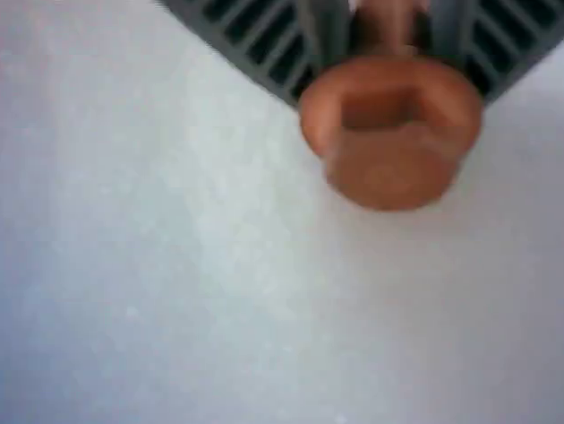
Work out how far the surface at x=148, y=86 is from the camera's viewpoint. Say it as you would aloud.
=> twelve centimetres
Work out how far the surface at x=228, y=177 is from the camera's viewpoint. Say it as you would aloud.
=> thirteen centimetres
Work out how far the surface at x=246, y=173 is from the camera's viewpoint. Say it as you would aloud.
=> thirteen centimetres
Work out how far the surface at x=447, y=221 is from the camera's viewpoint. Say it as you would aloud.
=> fourteen centimetres
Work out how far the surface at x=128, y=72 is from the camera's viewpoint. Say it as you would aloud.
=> twelve centimetres
